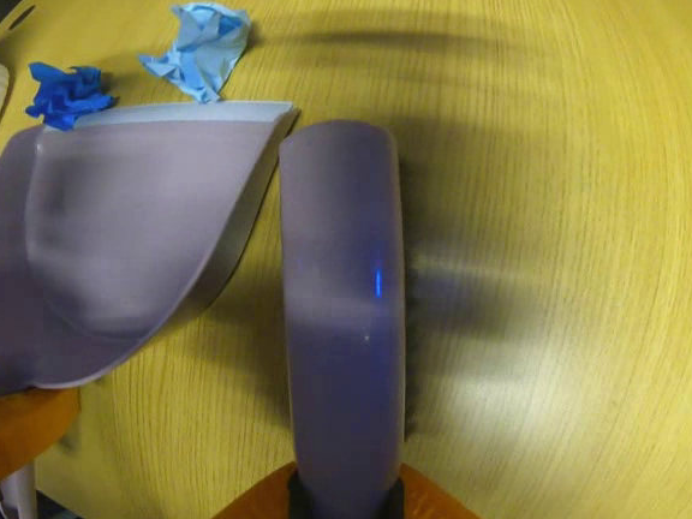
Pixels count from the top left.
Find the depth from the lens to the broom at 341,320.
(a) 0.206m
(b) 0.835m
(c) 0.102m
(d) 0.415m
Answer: c
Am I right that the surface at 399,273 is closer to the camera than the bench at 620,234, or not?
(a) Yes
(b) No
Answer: a
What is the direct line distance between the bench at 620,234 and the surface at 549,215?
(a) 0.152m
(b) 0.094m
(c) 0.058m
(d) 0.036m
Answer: d
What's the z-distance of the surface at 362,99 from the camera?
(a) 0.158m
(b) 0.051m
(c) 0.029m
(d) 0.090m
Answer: a
